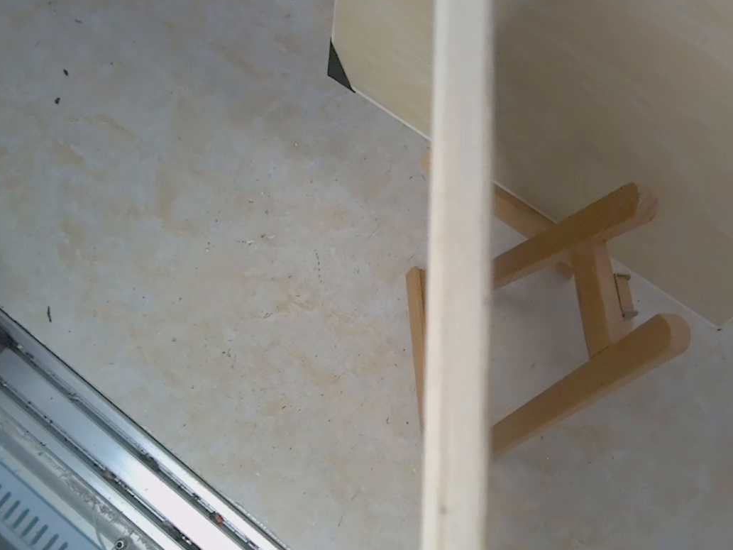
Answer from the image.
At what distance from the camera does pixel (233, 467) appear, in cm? 44
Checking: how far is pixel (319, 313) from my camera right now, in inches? 19
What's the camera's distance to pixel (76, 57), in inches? 24
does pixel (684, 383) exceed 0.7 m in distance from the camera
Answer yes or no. No.
